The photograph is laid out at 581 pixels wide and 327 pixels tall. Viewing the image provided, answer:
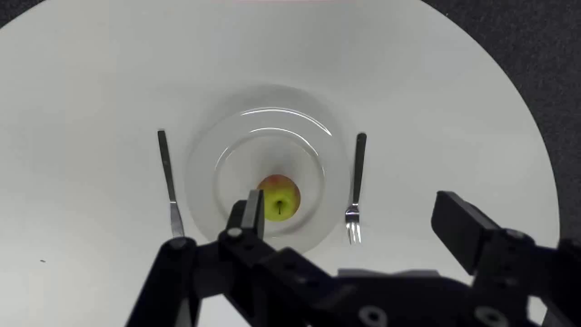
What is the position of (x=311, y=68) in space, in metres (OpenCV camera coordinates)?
(0.038, -0.142, 0.467)

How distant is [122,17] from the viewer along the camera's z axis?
0.419 metres

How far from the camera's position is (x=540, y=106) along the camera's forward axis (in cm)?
135.2

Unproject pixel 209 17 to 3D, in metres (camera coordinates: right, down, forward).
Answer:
(-0.107, -0.202, 0.432)

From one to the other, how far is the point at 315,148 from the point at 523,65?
1298mm

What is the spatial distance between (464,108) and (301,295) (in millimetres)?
538

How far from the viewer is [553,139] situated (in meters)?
1.400

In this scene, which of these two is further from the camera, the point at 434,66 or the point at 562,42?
the point at 562,42

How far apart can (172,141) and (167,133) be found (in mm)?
14

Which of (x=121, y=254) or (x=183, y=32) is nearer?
(x=183, y=32)

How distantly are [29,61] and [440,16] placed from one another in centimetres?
58.7

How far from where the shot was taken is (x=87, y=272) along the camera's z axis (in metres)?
0.504

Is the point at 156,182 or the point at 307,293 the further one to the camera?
the point at 156,182

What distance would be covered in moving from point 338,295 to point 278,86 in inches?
16.45

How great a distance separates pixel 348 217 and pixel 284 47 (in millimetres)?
295

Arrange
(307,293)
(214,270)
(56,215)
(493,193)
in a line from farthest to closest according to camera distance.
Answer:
1. (493,193)
2. (56,215)
3. (214,270)
4. (307,293)

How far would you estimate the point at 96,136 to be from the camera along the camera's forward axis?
0.454 meters

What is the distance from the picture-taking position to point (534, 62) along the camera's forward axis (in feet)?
4.265

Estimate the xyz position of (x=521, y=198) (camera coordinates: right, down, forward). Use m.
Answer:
(0.433, 0.065, 0.571)

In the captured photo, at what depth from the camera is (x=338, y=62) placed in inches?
18.48

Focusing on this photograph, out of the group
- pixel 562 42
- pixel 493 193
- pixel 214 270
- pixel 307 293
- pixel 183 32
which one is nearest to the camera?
pixel 307 293

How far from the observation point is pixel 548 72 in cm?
131.7

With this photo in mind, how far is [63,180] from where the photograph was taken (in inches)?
18.25
